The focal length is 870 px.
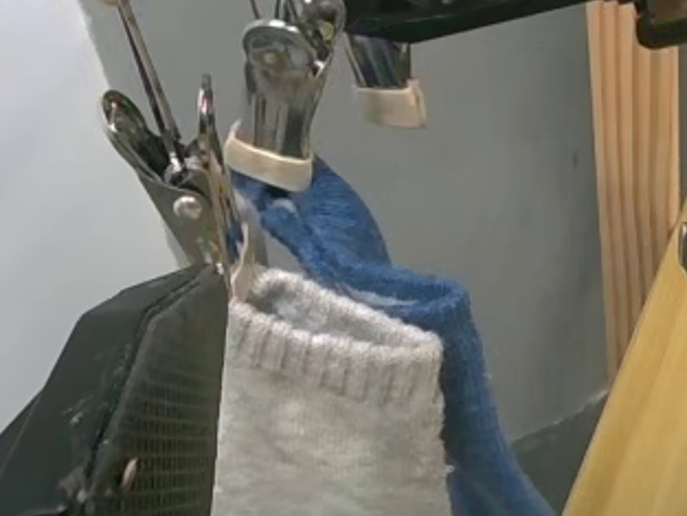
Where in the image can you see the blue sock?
(457, 402)

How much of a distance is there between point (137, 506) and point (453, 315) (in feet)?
0.415

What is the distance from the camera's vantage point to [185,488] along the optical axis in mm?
84

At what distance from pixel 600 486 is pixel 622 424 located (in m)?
0.034

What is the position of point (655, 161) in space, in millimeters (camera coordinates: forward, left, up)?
(495, -183, 57)

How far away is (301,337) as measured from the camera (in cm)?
18.5

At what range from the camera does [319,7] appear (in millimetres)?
169

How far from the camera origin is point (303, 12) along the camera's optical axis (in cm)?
16.8

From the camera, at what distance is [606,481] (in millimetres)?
348

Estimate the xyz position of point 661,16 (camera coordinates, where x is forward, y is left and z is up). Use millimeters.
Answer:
(157, -60, 45)

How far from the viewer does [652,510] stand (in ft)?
1.094

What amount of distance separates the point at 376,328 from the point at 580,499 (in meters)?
0.200

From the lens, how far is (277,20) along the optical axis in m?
0.169

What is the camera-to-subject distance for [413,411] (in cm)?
19.1
